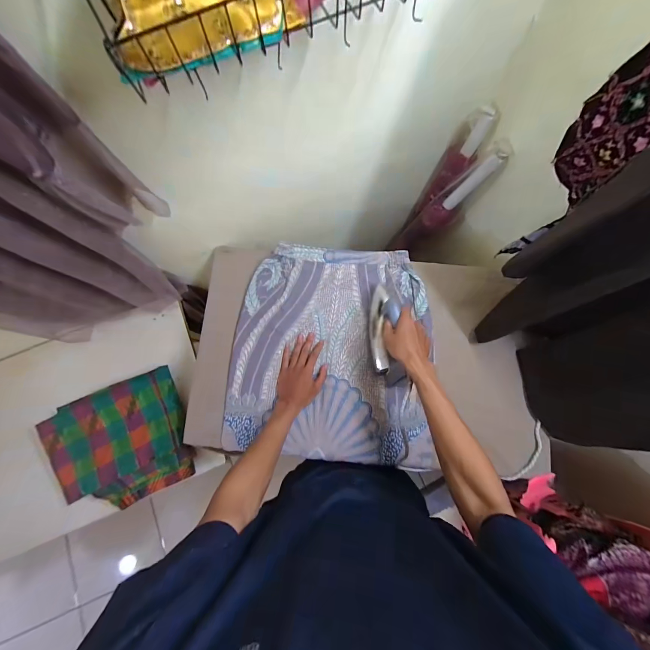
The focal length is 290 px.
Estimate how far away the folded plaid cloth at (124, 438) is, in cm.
72.5
